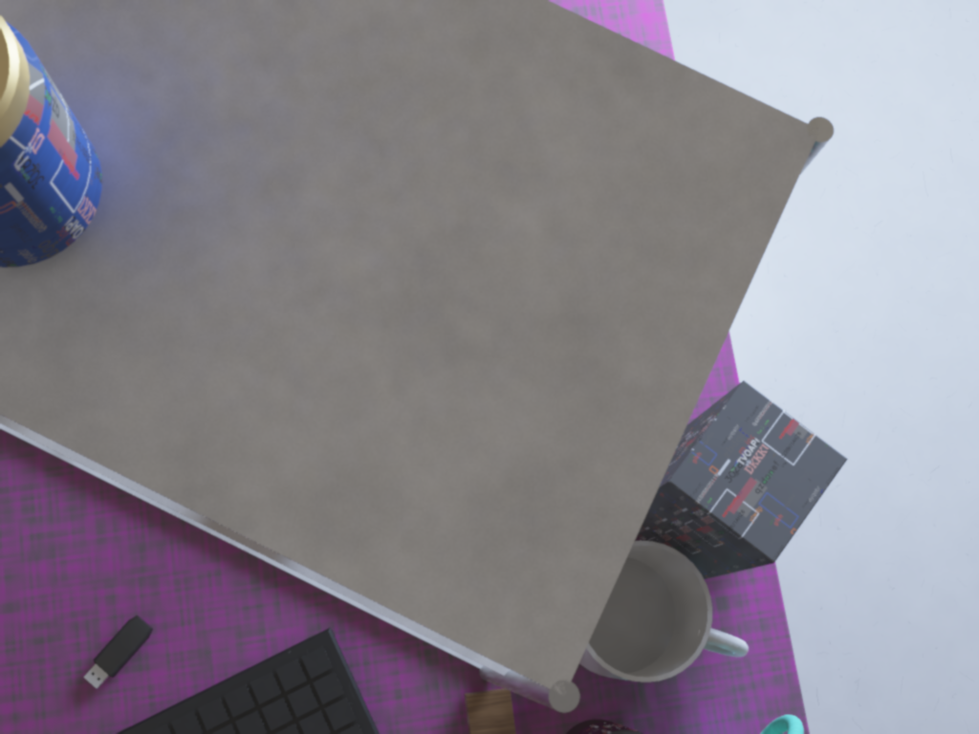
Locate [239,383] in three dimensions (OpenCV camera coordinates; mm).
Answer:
(-93, 6, 450)

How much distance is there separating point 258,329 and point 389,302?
5.0cm

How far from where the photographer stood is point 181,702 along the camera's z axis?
0.817 meters

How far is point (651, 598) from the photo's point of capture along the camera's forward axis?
0.862 metres

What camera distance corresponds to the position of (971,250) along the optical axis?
1769mm

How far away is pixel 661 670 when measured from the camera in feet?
2.592

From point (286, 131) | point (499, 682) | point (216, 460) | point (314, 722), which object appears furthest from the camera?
point (314, 722)

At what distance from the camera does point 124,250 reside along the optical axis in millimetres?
459

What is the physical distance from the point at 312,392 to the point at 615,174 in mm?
147

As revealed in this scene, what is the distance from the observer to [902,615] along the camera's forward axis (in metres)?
1.641

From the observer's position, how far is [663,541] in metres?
0.830

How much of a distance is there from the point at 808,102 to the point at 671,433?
1.469 meters

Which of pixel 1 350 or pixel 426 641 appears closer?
pixel 1 350

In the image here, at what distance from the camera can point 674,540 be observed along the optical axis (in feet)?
2.642

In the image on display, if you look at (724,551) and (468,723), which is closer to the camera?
(724,551)

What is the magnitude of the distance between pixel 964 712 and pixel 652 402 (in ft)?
4.487

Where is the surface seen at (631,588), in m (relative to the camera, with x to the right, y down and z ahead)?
(0.101, 0.158, 0.863)
